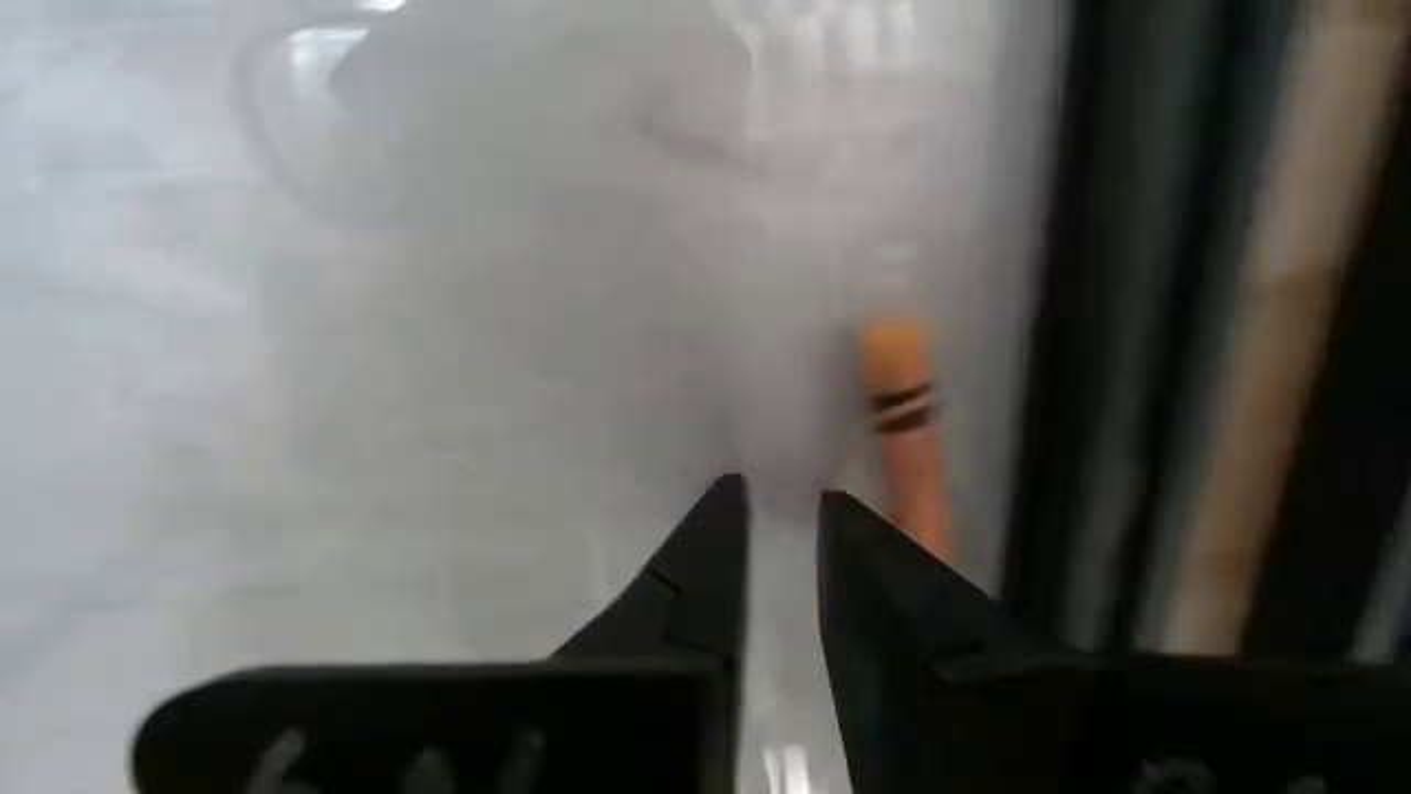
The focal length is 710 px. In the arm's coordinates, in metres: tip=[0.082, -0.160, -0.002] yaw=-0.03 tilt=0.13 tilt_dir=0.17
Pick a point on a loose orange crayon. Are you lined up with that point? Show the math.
Loose orange crayon: at (905, 431)
Spot straight below the gripper: (775, 505)
Error right in the image ≈ 0.019 m
Error up in the image ≈ 0.014 m
Image right, in the arm's axes = (cos(yaw), sin(yaw)) = (cos(-0.03), sin(-0.03)) = (1.000, -0.030)
Image up, in the arm's axes = (-sin(yaw), cos(yaw)) = (0.030, 1.000)
Move = error right · image right + error up · image up = 0.019 · (1.000, -0.030) + 0.014 · (0.030, 1.000) = (0.019, 0.013) m
Target = tip + move = (0.082, -0.160) + (0.019, 0.013) = (0.101, -0.147) m
Distance to move = √(0.019² + 0.013²) = 0.023 m
Lined up (within 0.02 m)? 0.023 ≥ 0.02, so no
